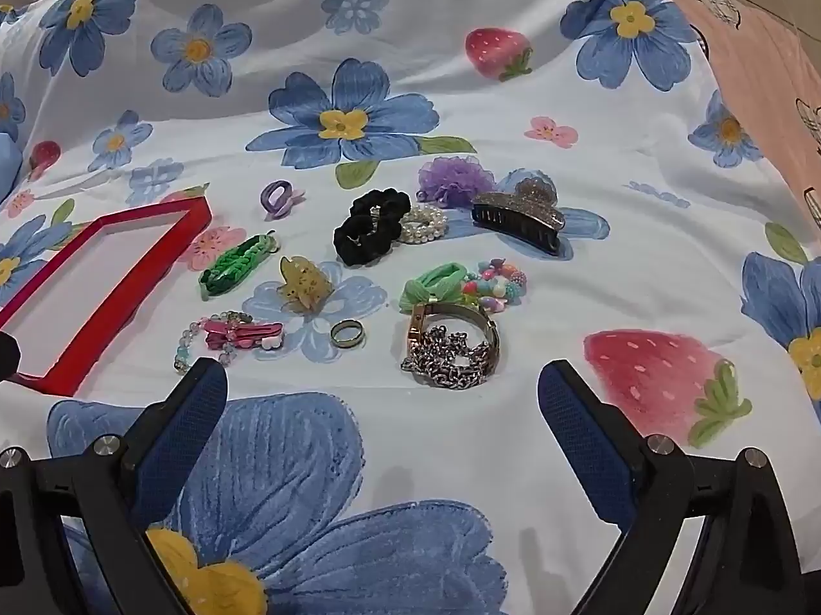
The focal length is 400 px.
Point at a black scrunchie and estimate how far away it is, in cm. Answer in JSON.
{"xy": [365, 236], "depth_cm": 32.9}
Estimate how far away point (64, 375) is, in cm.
21.4
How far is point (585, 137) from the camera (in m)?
0.514
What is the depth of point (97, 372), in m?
0.241
